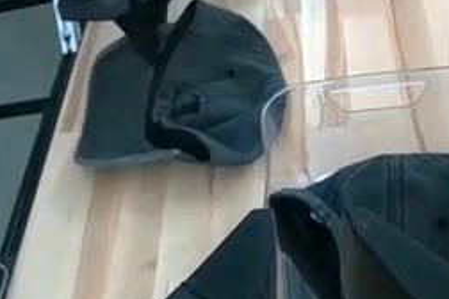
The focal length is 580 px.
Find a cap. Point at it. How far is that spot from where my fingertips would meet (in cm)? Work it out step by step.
Where the fingertips would meet: pixel (321, 241), depth ≈ 10.9 cm
Cap: pixel (218, 73), depth ≈ 55.9 cm
Forward = object depth - fingertip depth = 55.9 - 10.9 = 45.0 cm
Right of the fingertips ≈ -5.5 cm
Down from the fingertips ≈ -8.4 cm
Straight-line distance = √(forward² + right² + down²) = √(45.0² + (-5.5)² + (-8.4)²) = 46.1 cm
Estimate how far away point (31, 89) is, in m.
2.043
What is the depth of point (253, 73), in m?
0.563
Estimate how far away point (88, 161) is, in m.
0.560
